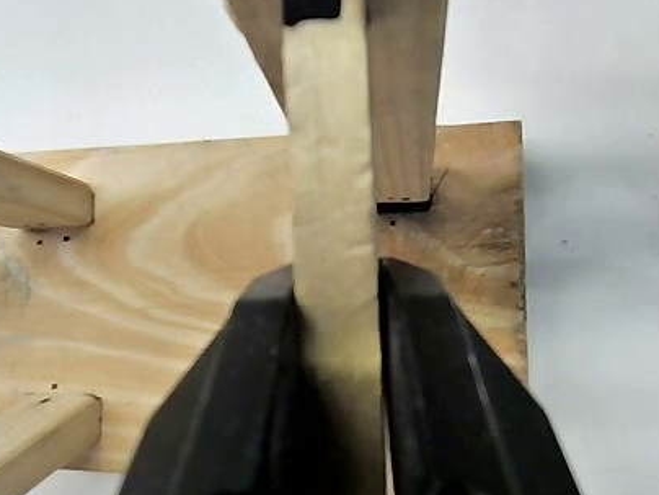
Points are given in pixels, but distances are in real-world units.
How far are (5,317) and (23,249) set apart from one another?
25mm

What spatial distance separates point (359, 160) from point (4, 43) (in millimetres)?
279

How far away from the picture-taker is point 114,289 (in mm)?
162

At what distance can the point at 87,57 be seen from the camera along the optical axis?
25.3 cm

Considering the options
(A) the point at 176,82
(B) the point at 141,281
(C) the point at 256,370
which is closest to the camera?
(C) the point at 256,370

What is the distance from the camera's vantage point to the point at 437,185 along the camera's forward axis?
14.3 centimetres

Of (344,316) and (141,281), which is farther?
(141,281)

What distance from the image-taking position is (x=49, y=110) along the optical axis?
255mm

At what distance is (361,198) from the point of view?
70 millimetres

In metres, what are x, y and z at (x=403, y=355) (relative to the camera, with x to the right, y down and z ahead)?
(0.010, 0.014, 0.064)

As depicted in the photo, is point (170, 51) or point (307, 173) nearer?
point (307, 173)

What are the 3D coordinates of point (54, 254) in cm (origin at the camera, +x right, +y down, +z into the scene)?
(-9.4, 0.2, 16.6)

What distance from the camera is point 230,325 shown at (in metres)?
0.07

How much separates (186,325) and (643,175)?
7.40 inches

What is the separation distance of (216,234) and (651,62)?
189 mm

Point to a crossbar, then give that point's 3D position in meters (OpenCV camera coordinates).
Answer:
(330, 113), at (0.000, -0.019, 0.071)

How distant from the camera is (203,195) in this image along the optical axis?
157 mm

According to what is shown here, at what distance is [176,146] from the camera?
0.16 meters
